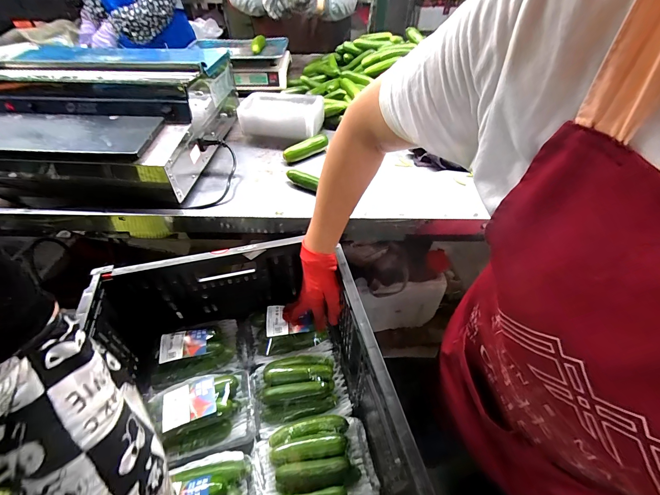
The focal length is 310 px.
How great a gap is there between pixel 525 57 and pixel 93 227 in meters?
0.693

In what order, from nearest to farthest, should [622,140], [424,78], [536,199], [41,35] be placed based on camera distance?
1. [622,140]
2. [536,199]
3. [424,78]
4. [41,35]

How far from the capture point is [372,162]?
407mm

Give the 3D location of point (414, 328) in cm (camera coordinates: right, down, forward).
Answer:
(28.5, 27.4, 104.2)

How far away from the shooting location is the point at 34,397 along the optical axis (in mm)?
236

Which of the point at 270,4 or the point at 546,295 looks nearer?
the point at 546,295

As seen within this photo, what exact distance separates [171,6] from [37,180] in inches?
38.49

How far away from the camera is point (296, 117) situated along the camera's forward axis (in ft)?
2.512

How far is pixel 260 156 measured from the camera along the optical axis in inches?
29.27

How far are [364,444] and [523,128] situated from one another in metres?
0.487

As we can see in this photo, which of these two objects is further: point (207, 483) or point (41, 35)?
point (41, 35)

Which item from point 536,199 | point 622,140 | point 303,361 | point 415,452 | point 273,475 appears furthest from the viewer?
point 303,361

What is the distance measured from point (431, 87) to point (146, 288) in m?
0.522

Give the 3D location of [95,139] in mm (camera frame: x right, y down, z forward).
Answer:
(-439, -201, 577)

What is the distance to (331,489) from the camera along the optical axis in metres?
0.424

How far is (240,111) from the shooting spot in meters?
0.735

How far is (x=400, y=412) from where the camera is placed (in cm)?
34.1

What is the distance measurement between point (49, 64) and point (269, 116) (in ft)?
1.582

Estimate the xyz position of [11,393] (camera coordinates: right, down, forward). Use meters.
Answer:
(-0.237, 0.108, 0.229)

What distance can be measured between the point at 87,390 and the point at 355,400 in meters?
0.394

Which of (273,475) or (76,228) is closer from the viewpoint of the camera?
(273,475)

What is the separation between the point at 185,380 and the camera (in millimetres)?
543

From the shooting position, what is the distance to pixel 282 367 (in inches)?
20.98
